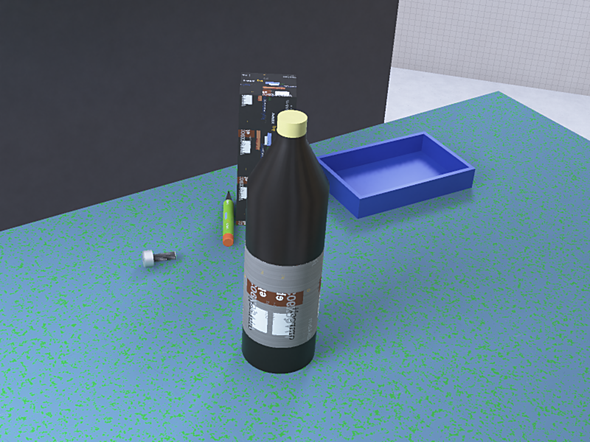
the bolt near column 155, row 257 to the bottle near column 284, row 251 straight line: 0.30 m.
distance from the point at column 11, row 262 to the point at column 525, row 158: 0.84 m.
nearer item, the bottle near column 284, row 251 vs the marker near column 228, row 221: The bottle.
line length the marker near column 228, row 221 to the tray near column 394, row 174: 0.31 m.
